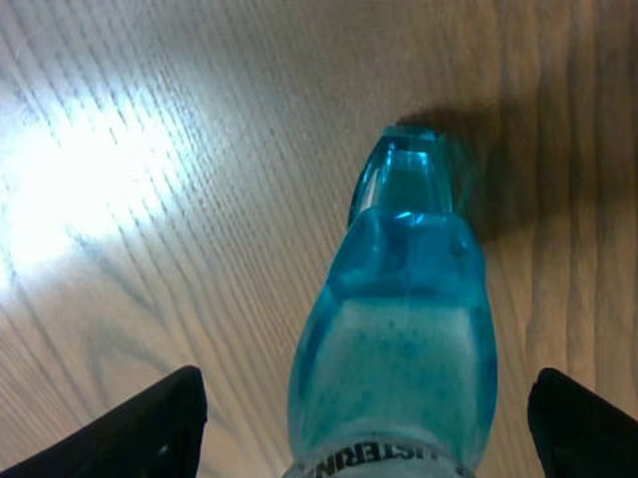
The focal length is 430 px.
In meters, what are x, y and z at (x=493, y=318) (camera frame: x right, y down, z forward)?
(0.087, 0.040, 0.207)

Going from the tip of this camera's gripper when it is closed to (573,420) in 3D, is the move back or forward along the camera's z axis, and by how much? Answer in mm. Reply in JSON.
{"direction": "back", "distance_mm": 23}

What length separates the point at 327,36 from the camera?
0.555 feet

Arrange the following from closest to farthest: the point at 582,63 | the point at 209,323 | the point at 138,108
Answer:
the point at 582,63
the point at 138,108
the point at 209,323

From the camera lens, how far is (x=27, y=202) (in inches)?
8.87

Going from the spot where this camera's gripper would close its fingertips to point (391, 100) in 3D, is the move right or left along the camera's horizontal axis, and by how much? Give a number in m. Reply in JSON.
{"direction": "right", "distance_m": 0.020}

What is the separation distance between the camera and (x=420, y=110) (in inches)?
6.85

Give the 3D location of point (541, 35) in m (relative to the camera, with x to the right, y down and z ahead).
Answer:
(0.084, -0.077, 0.154)

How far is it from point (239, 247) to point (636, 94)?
183 mm

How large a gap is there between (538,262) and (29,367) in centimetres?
29.3

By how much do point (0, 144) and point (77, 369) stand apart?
0.13 metres

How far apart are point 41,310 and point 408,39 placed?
9.35 inches

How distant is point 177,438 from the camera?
91 mm

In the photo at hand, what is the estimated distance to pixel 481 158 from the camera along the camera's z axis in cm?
17.7

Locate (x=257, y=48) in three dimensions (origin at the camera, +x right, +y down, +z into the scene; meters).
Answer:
(-0.024, -0.076, 0.176)

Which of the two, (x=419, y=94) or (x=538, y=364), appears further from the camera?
(x=538, y=364)

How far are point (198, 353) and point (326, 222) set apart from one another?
111mm

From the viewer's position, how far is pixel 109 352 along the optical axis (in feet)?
0.85

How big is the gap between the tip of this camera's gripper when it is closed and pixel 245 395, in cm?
17.9

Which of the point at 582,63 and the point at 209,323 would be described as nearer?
the point at 582,63

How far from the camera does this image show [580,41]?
153 millimetres

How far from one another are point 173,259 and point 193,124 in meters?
0.07

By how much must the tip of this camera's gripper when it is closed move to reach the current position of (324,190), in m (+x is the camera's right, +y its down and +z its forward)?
(-0.006, -0.056, 0.101)

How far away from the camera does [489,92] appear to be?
0.17m

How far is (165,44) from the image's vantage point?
0.18 m

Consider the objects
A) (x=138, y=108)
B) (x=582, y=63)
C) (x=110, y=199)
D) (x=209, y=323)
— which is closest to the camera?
(x=582, y=63)

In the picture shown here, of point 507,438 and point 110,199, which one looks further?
point 507,438
